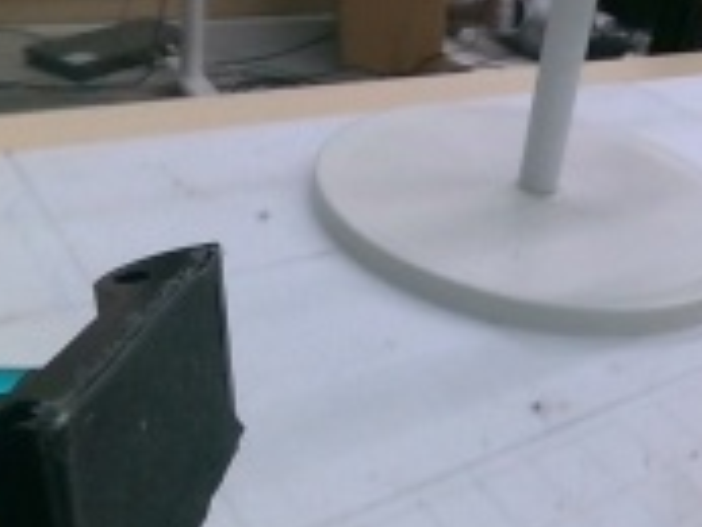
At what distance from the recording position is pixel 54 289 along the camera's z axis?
1.076ft

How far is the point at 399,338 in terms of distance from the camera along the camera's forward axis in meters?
0.318

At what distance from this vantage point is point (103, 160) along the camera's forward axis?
1.384 feet

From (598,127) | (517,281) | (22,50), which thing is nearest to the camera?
(517,281)

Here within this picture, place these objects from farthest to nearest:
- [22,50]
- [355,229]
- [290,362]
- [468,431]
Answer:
1. [22,50]
2. [355,229]
3. [290,362]
4. [468,431]

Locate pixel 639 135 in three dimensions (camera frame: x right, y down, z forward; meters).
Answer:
(0.175, -0.078, 0.517)

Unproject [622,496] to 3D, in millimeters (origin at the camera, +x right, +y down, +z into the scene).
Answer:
(82, 70, 256)

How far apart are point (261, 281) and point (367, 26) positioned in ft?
6.987

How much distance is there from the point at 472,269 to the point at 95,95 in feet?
6.492

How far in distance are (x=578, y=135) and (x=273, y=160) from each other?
16.6 centimetres

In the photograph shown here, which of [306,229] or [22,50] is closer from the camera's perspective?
[306,229]

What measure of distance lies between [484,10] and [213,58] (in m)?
0.834

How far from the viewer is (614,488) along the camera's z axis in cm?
25.9

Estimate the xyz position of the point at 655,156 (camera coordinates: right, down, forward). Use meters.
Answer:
(0.165, -0.058, 0.461)

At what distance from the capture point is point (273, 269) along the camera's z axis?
1.154 ft

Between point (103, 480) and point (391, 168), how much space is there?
1.152 feet

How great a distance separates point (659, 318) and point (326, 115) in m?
0.241

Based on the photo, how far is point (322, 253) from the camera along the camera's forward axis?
364mm

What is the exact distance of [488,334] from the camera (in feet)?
1.063

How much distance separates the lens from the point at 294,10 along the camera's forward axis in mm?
2829

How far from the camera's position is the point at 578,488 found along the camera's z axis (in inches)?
10.17

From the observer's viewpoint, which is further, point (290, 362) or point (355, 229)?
point (355, 229)
